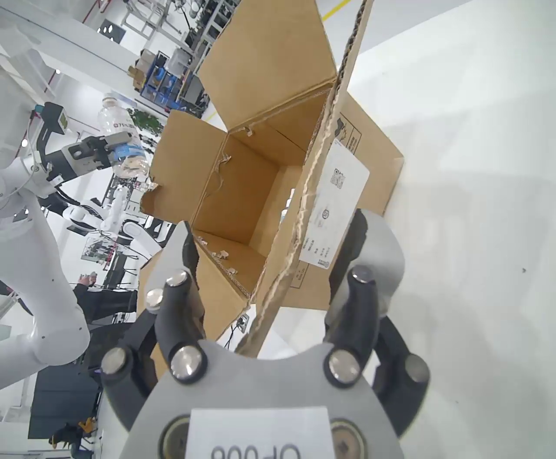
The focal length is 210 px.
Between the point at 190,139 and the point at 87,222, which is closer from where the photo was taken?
the point at 190,139

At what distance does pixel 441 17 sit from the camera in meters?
0.28

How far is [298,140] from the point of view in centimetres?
32.4

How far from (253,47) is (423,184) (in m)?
0.26

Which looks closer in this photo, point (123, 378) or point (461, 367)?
point (123, 378)

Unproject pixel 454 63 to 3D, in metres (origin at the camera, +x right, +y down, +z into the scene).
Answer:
(0.256, -0.221, 0.252)

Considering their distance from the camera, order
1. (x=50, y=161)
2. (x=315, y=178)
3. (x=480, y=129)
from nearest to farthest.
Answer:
(x=315, y=178) → (x=480, y=129) → (x=50, y=161)

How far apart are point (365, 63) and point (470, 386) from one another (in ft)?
1.69

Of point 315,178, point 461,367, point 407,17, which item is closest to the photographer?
point 315,178

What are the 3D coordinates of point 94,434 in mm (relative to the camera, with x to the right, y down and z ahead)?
(-3321, 4030, 3574)

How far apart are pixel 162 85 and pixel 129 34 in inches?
57.86

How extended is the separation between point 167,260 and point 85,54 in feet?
23.81

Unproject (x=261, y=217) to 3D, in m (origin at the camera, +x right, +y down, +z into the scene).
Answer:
(-0.017, -0.016, 0.489)

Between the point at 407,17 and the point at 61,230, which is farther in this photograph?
the point at 61,230

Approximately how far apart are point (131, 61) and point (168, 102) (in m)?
1.43

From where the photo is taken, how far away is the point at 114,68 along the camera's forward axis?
4.78m

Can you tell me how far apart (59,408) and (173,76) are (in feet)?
22.80

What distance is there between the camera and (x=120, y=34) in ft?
15.14

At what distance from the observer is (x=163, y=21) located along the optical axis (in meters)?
4.26

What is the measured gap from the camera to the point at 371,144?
0.22m

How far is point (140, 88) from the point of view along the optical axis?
16.334 feet

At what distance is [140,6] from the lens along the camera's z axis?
417.3 centimetres

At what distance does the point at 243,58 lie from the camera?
0.25 m
